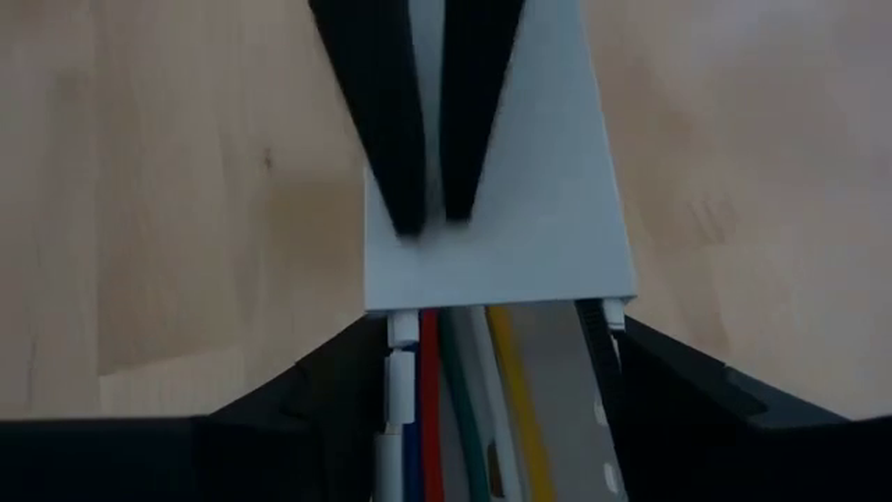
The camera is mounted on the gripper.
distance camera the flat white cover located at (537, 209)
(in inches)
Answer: around 4 inches
